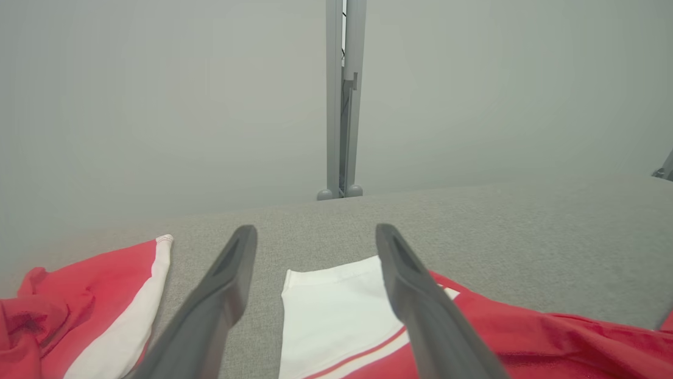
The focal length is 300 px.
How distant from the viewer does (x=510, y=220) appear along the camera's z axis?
378 millimetres

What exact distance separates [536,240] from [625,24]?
0.69 metres

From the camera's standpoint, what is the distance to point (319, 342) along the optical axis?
0.21 meters

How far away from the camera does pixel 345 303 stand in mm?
244

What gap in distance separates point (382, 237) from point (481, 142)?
0.76m

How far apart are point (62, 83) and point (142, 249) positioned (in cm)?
44.0

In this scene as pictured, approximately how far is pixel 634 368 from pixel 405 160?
60.8cm

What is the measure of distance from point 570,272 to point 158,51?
688mm

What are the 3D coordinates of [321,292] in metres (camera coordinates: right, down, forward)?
(-0.013, 0.091, 0.258)

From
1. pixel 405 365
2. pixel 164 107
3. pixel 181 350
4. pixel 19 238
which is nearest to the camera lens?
pixel 181 350

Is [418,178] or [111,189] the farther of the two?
[418,178]

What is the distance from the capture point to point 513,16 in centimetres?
63.6

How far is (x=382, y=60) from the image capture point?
2.079 feet

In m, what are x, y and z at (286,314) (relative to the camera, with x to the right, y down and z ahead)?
(-0.041, 0.104, 0.239)

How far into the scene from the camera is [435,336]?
65 mm

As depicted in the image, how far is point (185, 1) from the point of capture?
51.3 cm

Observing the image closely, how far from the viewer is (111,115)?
0.57 metres

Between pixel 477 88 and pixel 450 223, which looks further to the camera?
pixel 477 88

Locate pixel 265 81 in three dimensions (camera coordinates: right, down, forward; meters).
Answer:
(-0.141, -0.211, 0.599)

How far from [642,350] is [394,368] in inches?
6.67

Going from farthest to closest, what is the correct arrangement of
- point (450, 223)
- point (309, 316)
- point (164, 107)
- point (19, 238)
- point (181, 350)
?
point (19, 238), point (164, 107), point (450, 223), point (309, 316), point (181, 350)

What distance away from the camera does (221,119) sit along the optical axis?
2.012 ft
